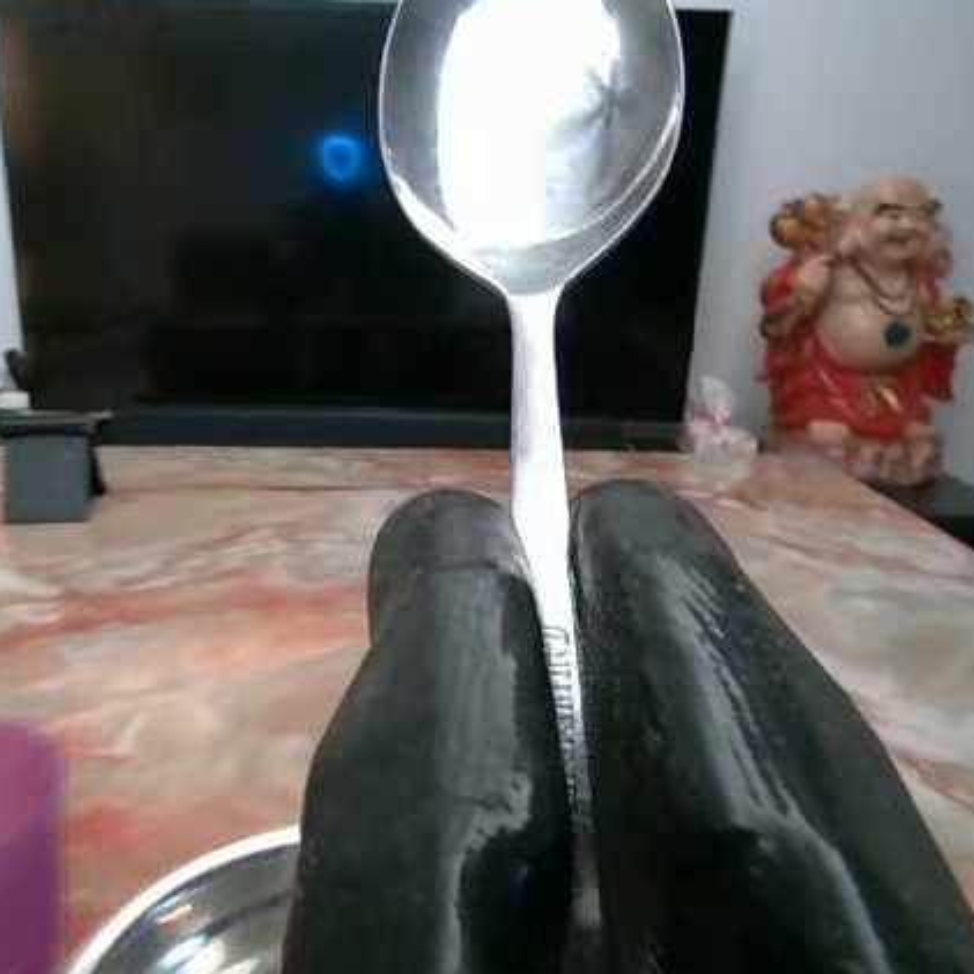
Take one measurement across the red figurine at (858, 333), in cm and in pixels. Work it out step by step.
True size ≈ 27.1 cm
Endpoints: (762, 333), (970, 333)
Size in the image = 970 - 762 = 208 px
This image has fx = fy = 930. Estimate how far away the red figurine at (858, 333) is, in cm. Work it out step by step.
Depth = focal length * true size / size in the image = 930 * 27.1 / 208 = 121.2 cm
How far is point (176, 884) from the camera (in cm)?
22.3
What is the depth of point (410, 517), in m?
0.09
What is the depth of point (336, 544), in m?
0.60
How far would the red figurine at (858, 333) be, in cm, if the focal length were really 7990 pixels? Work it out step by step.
Depth = focal length * true size / size in the image = 7990 * 27.1 / 208 = 1041.0 cm
